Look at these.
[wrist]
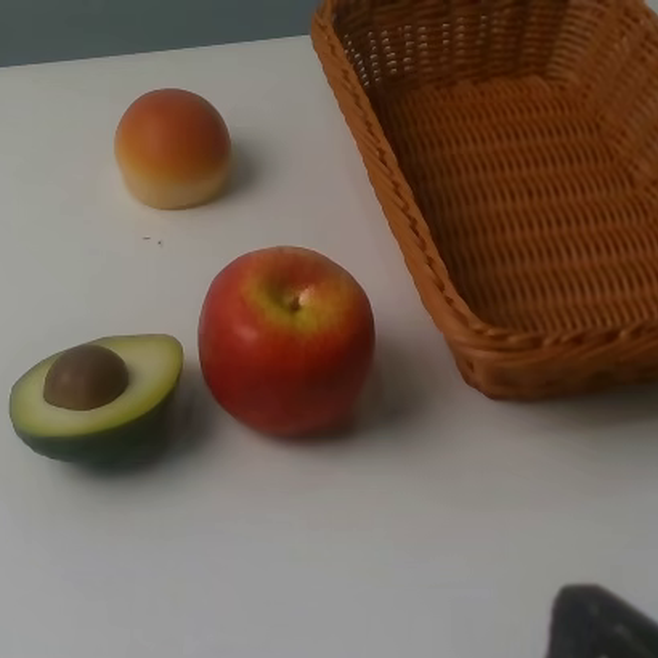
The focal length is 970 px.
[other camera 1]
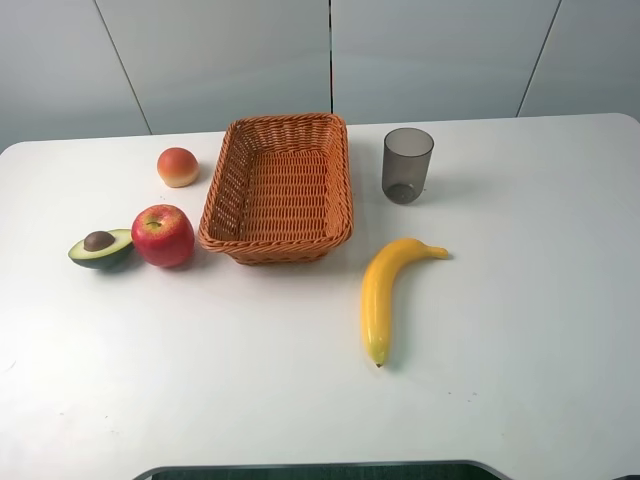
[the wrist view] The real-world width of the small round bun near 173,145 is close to 2.6 inches.
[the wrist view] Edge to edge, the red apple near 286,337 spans 3.1 inches.
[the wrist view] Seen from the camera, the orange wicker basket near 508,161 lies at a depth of 22.6 inches.
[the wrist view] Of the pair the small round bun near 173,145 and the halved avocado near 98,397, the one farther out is the small round bun.
